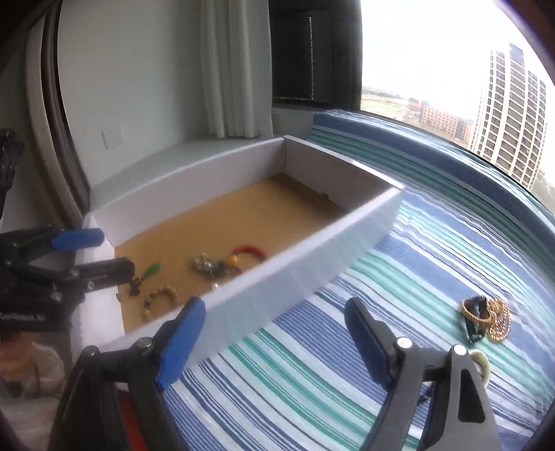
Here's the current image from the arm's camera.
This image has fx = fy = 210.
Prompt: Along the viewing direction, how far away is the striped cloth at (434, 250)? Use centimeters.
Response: 33.2 cm

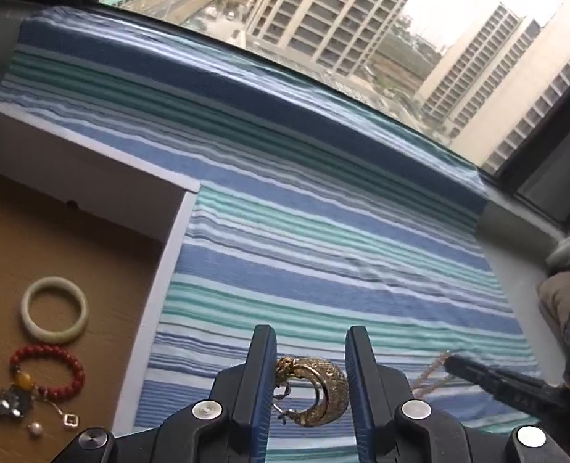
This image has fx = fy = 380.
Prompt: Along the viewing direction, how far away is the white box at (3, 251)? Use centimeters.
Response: 35.9 cm

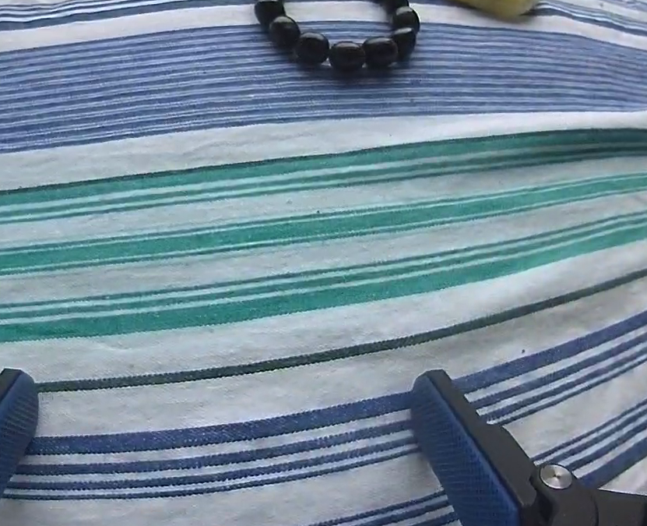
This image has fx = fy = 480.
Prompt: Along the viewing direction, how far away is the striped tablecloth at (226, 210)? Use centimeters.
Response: 13.4 cm

